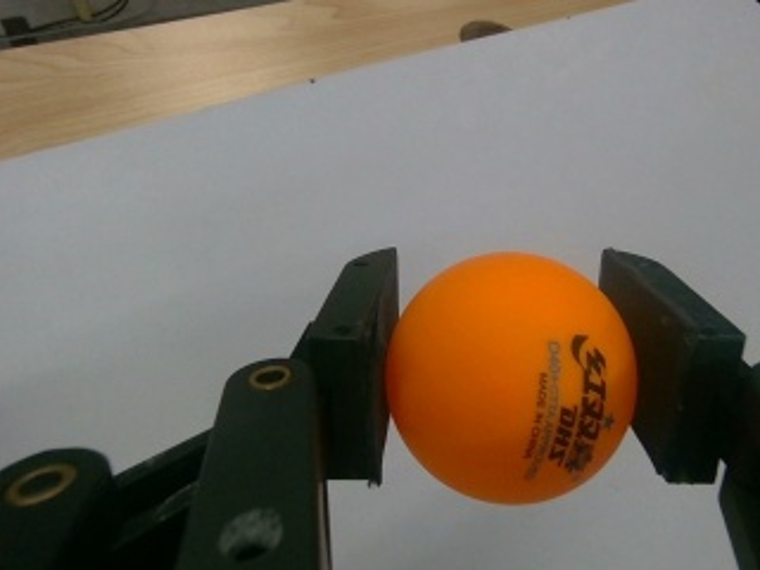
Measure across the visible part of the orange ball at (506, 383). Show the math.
Actual span ≈ 4.1 cm
Edge pixels: (425, 465), (599, 290)
Apparent span = √((599 - 425)² + (465 - 290)²) = 247 px
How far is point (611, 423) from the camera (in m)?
0.081
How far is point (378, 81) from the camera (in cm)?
29.1
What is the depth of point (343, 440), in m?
0.080
